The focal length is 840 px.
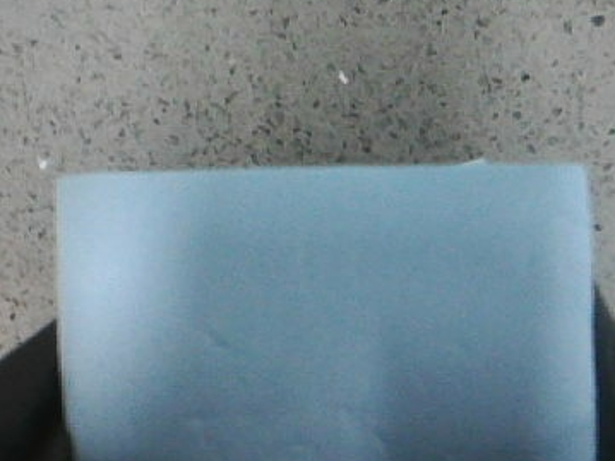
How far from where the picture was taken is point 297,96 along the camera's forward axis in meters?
0.232

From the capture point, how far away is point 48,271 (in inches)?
9.79

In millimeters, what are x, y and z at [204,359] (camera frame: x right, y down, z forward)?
(-11, 13, 89)

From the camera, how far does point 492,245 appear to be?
0.285 feet

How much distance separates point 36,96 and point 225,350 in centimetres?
18.8

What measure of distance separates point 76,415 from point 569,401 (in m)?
0.051

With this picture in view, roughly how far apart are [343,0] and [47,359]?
16.2cm

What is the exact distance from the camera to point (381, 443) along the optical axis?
0.288 feet

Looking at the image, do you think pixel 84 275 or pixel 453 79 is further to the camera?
pixel 453 79

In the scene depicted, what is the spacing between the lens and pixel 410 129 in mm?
222

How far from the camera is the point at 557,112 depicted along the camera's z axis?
8.32 inches

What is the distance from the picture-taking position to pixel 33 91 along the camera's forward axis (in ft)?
0.838

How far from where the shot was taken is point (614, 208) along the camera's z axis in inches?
8.10

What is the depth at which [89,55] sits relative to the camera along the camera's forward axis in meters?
0.251

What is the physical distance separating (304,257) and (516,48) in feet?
0.485

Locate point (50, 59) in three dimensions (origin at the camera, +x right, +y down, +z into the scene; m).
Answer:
(-0.077, -0.052, 0.255)

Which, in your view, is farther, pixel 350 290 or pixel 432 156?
pixel 432 156

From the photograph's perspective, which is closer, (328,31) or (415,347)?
(415,347)

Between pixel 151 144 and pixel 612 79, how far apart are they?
12.8 cm

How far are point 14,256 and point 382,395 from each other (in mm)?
189

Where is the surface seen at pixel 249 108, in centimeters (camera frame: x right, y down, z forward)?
(-1.6, -3.4, 23.5)
